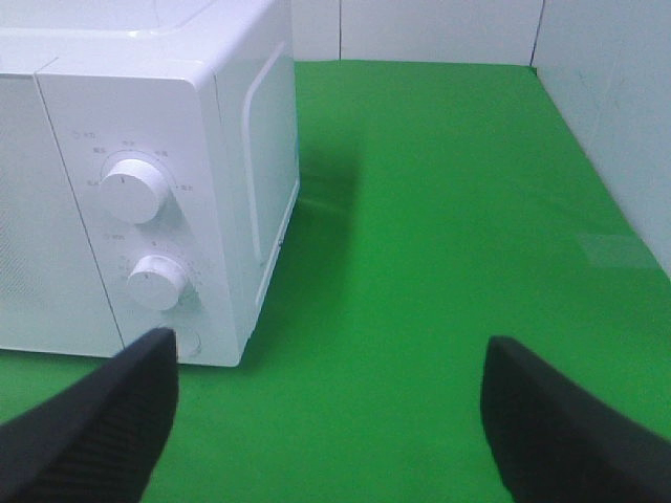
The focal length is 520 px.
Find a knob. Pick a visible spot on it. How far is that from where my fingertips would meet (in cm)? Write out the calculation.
Where the fingertips would meet: pixel (336, 368), depth ≈ 12.0 cm
Knob: pixel (133, 189), depth ≈ 31.0 cm
Ahead = object depth - fingertip depth = 31.0 - 12.0 = 19.0 cm
Right of the fingertips ≈ -11.9 cm
Down from the fingertips ≈ -5.6 cm
Distance = √(ahead² + right² + down²) = √(19.0² + (-11.9)² + (-5.6)²) = 23.1 cm
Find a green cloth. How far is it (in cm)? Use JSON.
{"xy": [455, 222], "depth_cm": 59.5}
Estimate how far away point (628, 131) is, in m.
0.612
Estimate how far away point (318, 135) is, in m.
0.774
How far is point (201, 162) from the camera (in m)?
0.314
